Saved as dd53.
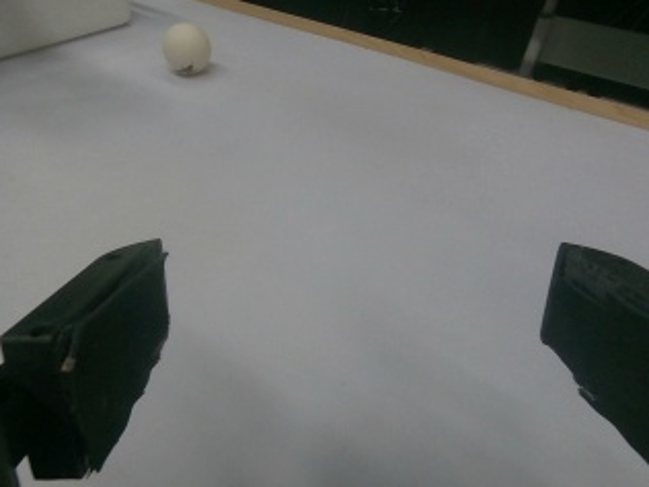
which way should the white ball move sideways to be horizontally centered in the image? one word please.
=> right
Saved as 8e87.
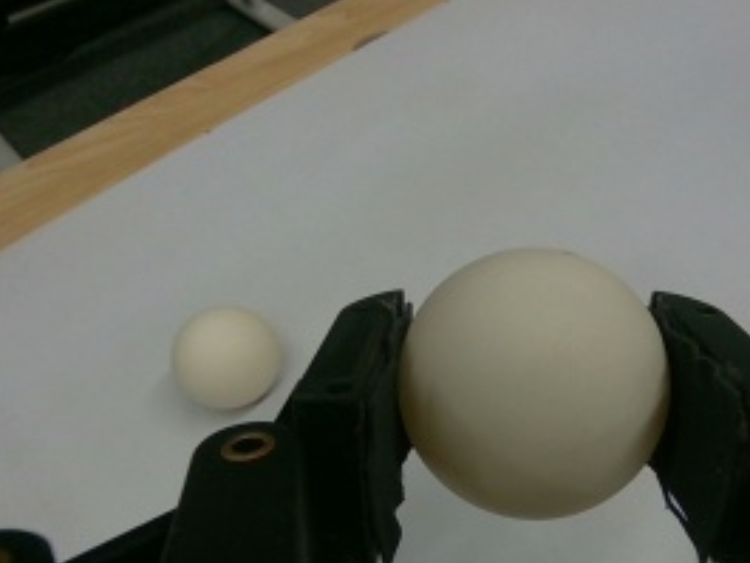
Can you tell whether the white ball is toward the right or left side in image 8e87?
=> left
